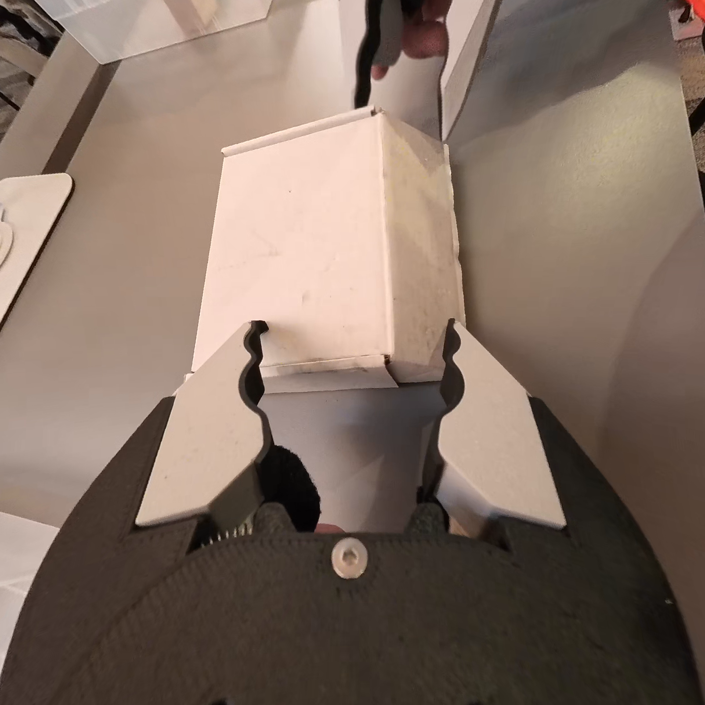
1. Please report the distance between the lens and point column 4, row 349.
Roughly 28.4 cm
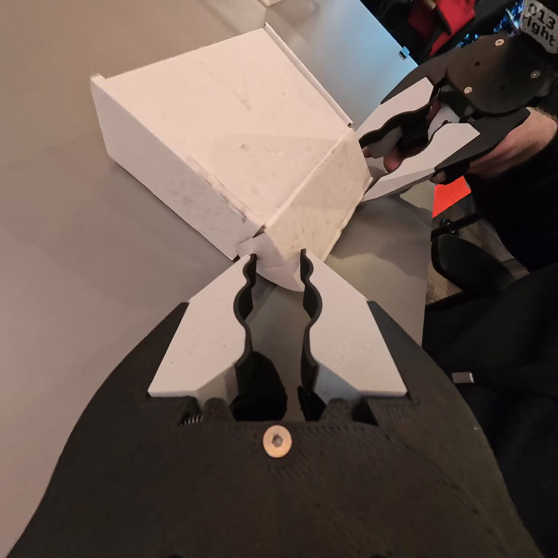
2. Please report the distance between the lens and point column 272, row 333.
Roughly 17.1 cm
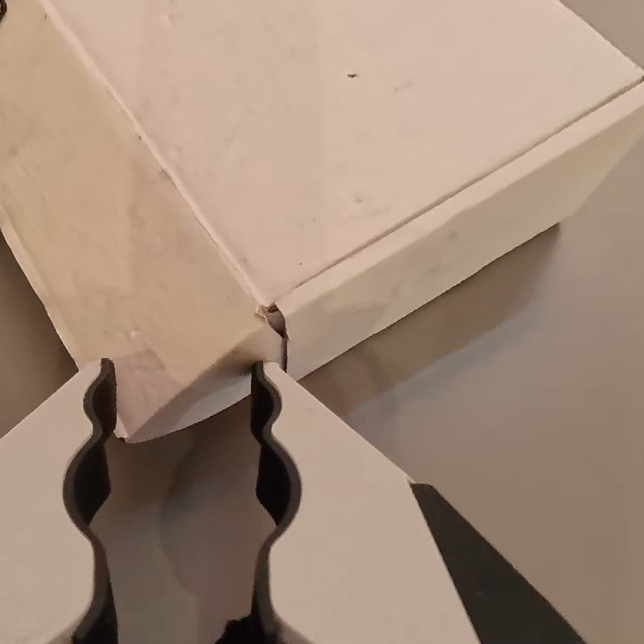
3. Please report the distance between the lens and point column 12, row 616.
Roughly 5.9 cm
